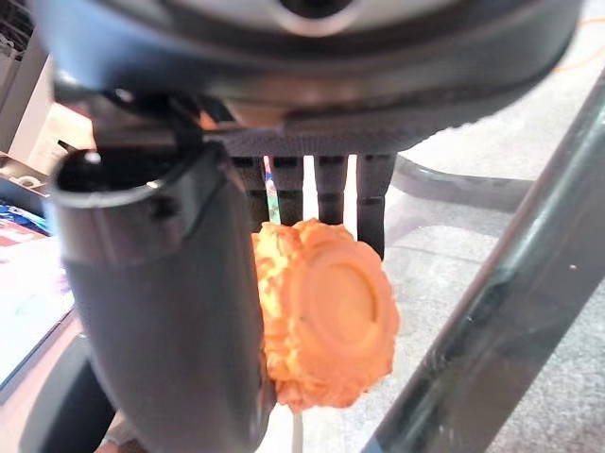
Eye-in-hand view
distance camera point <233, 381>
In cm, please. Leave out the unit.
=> 7.0
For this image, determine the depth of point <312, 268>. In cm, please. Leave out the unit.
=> 10.2
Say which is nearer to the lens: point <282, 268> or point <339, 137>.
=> point <339, 137>
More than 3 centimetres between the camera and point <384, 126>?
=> yep
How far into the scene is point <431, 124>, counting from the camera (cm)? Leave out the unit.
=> 7.0
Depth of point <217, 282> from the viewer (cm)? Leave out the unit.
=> 6.0
